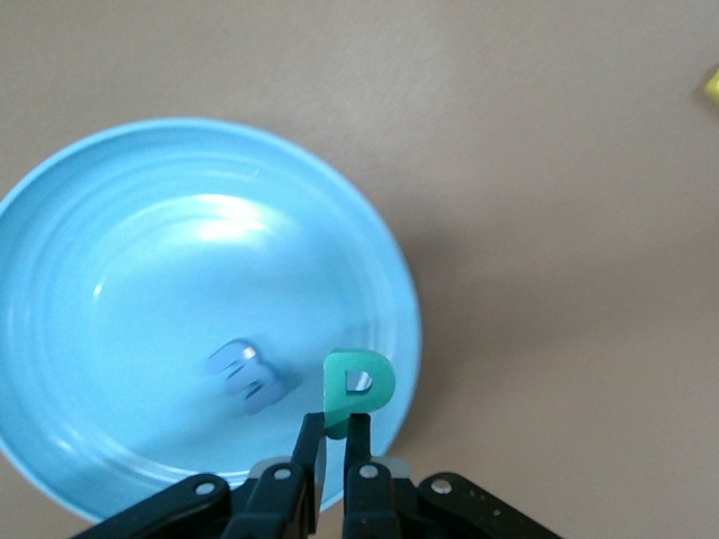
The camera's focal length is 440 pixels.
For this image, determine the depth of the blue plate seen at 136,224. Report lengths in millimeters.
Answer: 201 mm from the camera.
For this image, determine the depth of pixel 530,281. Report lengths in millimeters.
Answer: 225 mm from the camera.
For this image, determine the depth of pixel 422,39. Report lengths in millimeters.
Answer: 200 mm from the camera.
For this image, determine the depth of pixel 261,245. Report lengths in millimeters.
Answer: 207 mm from the camera.
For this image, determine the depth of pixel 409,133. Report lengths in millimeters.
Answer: 207 mm from the camera.
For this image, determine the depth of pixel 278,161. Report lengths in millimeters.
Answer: 188 mm from the camera.
